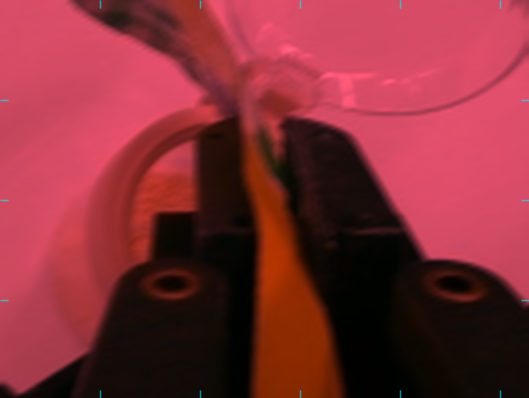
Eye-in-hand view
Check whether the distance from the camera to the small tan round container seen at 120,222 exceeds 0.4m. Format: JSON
{"result": false}
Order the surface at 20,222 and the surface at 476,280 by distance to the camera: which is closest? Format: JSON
{"result": "surface at 476,280"}
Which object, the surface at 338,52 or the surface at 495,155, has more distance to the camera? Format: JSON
{"result": "surface at 495,155"}
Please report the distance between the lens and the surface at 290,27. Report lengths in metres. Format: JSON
{"result_m": 0.205}
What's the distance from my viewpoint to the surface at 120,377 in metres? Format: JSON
{"result_m": 0.062}
